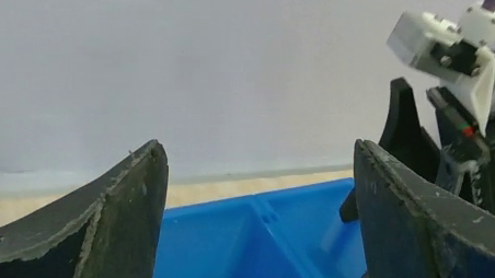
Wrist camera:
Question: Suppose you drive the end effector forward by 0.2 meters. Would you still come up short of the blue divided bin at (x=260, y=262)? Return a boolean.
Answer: false

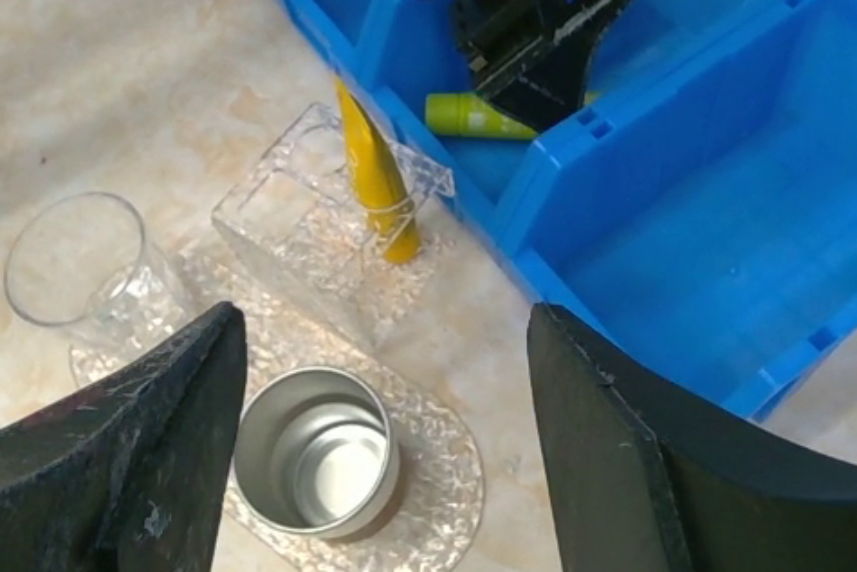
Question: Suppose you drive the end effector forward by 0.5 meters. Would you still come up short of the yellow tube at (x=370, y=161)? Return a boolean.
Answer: false

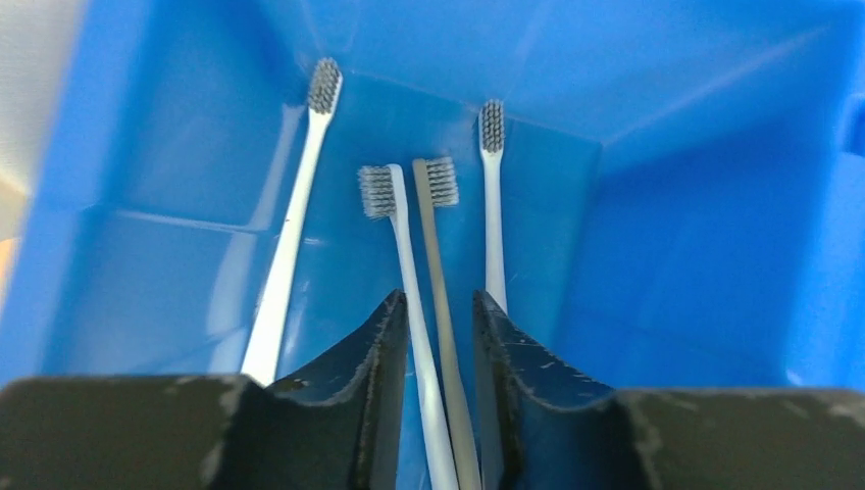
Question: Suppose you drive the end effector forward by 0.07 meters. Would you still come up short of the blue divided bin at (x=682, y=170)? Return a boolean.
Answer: false

